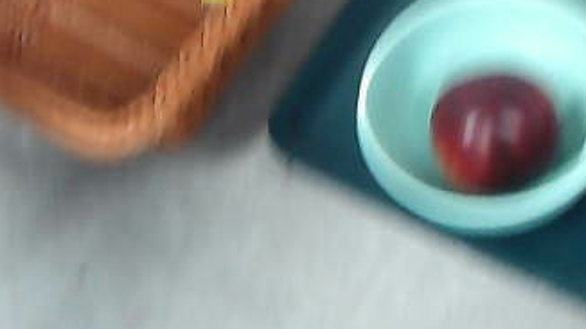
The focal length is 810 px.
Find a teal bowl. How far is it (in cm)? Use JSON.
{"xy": [516, 24], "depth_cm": 39.1}
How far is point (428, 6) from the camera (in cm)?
38.7
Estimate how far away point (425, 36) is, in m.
0.391
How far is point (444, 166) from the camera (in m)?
0.377
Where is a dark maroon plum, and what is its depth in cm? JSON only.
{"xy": [493, 123], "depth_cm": 35.1}
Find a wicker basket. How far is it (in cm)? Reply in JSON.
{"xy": [62, 8], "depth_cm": 50.0}
